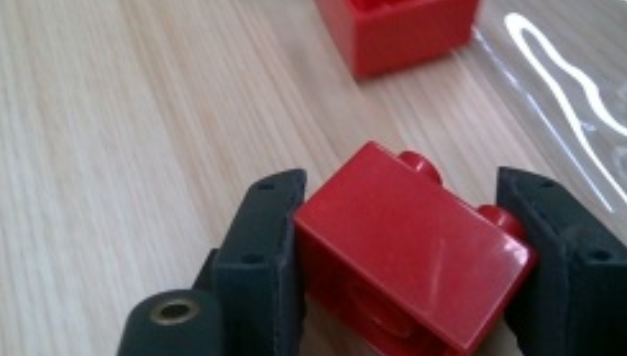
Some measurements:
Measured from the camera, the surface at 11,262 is 11.7 centimetres away.
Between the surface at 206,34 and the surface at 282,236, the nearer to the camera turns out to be the surface at 282,236.
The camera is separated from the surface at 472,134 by 12.7 centimetres.
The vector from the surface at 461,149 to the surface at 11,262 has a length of 9.8 centimetres.
